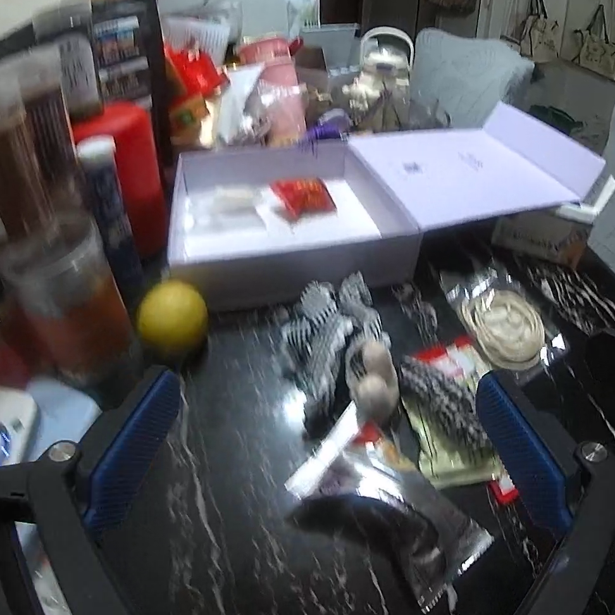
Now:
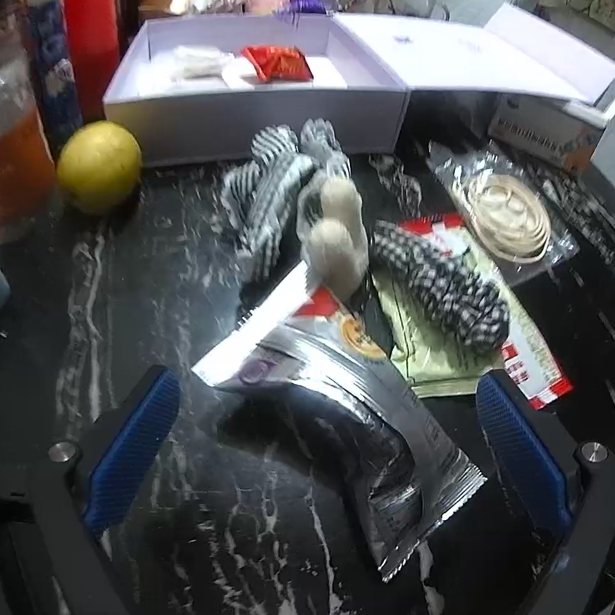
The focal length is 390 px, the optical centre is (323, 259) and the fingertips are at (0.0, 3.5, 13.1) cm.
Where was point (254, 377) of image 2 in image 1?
[329, 490]
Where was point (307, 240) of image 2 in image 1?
[355, 389]
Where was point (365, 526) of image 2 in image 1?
[408, 578]
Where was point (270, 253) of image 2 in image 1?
[328, 399]
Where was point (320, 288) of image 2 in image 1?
[367, 422]
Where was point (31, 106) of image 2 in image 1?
[106, 269]
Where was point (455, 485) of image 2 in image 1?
[469, 545]
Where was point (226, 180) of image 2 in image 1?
[282, 331]
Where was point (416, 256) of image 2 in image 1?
[434, 387]
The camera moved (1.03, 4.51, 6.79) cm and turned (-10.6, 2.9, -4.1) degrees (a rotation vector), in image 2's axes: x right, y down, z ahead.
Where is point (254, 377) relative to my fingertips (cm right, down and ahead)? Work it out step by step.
In image 1: (329, 490)
Lens distortion: noticeable, but triangulation still works here
Corrected for the turn = (329, 490) rotated by (10.6, -2.9, 4.1) degrees = (297, 401)
Shift in x = 297 - 254 = 43 px
Pixels from centre = 297 - 323 = -26 px
Depth = (focal length × move right - pixels from centre × move ahead) / shift = (390 × 1.03 - (-26) × 6.79) / 43 = (401.7 - (-176.54)) / 43 = 578.24 / 43 = 13.4 cm
Right of the camera ≈ -2.5 cm
Down from the camera ≈ 4.3 cm
Offset = (right, down, depth) - fingertips = (-2.5, 4.3, 13.4) - (0.0, 3.5, 13.1) = (-2.5, 0.8, 0.3) cm
Between the fingers? maybe
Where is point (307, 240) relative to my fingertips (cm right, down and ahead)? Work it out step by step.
In image 1: (355, 389)
Lens distortion: too large to triangulate
Estimated depth ≈ 15.8 cm
Right of the camera = (x - centre x) × depth / focal length = (307 - 323) × 15.8 / 390 = -0.6 cm
Down from the camera = (y - centre y) × depth / focal length = (240 - 259) × 15.8 / 390 = -0.8 cm
Offset = (right, down, depth) - fingertips = (-0.6, -0.8, 15.8) - (0.0, 3.5, 13.1) = (-0.6, -4.3, 2.7) cm
Between the fingers? no
